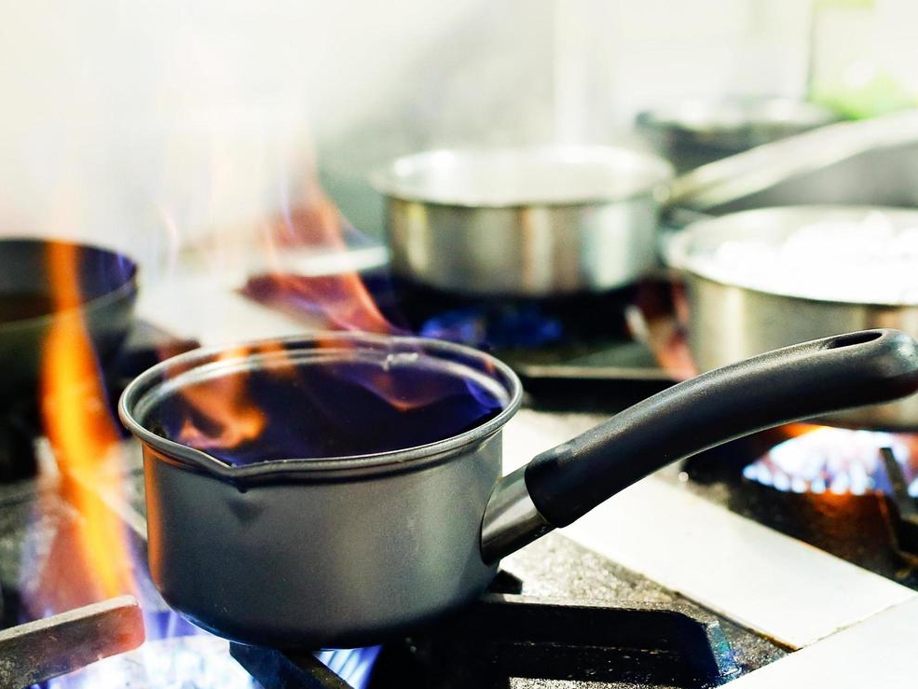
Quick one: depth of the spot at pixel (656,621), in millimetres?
693 millimetres.
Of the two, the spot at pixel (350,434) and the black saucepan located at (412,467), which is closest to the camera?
The black saucepan located at (412,467).
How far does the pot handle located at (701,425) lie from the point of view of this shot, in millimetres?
631 millimetres.
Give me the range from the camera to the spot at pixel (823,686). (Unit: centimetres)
66.4 centimetres.
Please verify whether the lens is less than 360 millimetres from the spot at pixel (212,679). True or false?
False.
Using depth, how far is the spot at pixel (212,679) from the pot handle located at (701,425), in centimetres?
24.2 centimetres.
